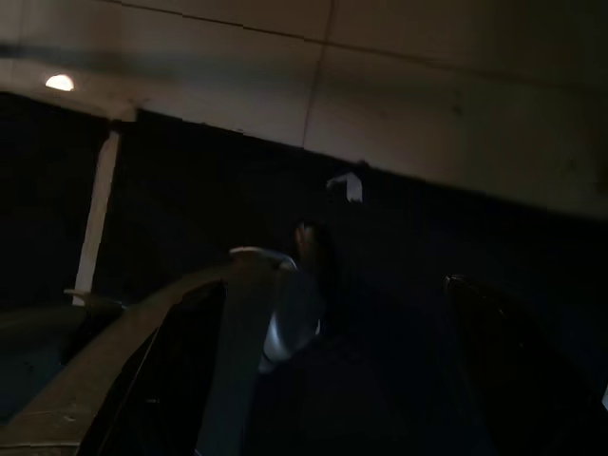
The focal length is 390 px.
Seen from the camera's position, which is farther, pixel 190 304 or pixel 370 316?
pixel 370 316

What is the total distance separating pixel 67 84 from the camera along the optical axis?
742 millimetres

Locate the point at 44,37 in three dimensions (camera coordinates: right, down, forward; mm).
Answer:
(-516, -369, 761)

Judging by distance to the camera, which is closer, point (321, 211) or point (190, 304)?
point (190, 304)

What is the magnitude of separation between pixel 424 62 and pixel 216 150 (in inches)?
14.84

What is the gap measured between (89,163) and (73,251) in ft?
0.569

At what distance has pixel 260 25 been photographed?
2.177 ft

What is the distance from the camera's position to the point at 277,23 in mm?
657

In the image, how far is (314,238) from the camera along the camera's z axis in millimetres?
644

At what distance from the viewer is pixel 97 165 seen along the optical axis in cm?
72.8

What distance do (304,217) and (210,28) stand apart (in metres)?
0.376

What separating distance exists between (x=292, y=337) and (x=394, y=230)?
0.358 metres

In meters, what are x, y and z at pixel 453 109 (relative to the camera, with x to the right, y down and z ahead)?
(0.234, -0.179, 0.603)

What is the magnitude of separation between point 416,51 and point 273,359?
524 mm

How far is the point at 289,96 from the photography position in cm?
65.6

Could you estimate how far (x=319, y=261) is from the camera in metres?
0.638

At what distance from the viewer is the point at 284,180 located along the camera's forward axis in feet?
2.168

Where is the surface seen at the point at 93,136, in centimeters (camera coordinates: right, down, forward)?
(-40.1, -16.5, 72.8)

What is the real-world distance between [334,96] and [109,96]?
42.6cm

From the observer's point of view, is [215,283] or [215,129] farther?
[215,129]

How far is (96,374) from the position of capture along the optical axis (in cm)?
8.1
